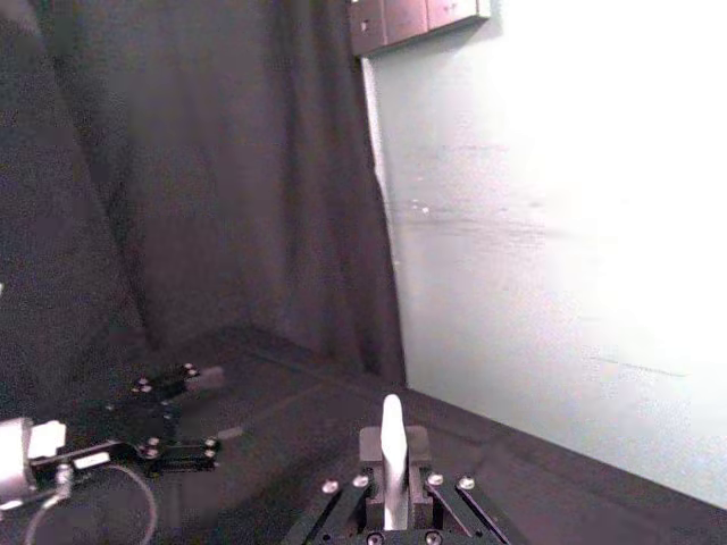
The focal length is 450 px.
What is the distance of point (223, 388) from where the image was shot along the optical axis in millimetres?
646

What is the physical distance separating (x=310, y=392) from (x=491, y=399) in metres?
0.424

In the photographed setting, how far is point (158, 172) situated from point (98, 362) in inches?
13.32

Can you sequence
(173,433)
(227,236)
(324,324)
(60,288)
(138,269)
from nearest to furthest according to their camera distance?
(173,433), (60,288), (138,269), (227,236), (324,324)

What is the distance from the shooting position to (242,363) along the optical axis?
715 millimetres

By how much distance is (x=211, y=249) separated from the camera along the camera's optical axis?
0.823m

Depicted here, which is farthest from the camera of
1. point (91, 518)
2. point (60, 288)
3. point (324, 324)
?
point (324, 324)

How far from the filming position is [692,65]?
522mm

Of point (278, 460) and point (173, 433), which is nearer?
point (173, 433)

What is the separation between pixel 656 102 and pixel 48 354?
3.099 ft

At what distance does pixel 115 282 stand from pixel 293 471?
48.2cm

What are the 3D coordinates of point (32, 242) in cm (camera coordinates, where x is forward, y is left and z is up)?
(66.3, 49.5, 4.6)

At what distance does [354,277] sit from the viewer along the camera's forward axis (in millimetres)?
924

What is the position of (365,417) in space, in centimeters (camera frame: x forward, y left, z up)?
(53.5, -0.3, -17.3)

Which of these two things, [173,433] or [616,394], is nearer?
[173,433]

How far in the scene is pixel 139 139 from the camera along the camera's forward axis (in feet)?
2.362

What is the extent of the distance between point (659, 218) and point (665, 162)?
7.2 centimetres

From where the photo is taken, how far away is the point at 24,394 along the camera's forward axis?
2.278 feet

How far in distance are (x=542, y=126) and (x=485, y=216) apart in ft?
0.559

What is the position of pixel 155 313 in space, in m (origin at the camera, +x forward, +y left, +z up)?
(0.795, 0.371, -0.073)

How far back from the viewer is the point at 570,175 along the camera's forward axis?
0.652 metres

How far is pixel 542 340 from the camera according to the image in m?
0.759

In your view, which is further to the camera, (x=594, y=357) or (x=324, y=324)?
(x=324, y=324)
